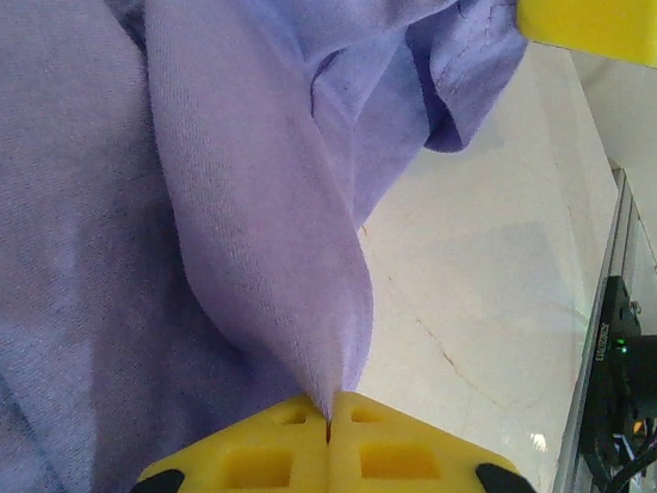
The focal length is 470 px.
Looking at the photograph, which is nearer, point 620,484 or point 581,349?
point 620,484

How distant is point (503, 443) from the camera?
0.763ft

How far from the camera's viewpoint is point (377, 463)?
0.238 feet

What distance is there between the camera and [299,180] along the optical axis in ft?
0.378

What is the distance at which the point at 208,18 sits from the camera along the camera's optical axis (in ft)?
0.356

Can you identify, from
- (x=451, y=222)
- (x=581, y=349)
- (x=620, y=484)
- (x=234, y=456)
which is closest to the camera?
(x=234, y=456)

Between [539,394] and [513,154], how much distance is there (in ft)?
0.502

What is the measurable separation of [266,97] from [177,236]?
0.041 m

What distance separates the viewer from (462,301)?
0.228m

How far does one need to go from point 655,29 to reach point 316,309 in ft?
0.359

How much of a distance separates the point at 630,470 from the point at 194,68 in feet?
1.195

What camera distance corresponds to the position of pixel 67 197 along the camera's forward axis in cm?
8.9

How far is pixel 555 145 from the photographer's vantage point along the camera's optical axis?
388mm

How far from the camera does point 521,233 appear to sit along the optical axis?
29.8cm

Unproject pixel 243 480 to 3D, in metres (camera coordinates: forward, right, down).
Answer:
(0.073, -0.013, 0.036)

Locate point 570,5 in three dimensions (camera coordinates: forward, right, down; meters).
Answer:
(0.125, 0.065, -0.065)

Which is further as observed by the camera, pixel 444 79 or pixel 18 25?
pixel 444 79

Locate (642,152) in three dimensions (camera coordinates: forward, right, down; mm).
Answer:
(563, 378, -114)

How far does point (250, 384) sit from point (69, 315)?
4.1 centimetres

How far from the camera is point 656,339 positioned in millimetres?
354

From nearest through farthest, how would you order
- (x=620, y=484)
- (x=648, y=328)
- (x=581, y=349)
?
1. (x=620, y=484)
2. (x=581, y=349)
3. (x=648, y=328)

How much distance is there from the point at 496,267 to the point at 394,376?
11.4 centimetres

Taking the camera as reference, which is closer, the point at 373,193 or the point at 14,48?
the point at 14,48
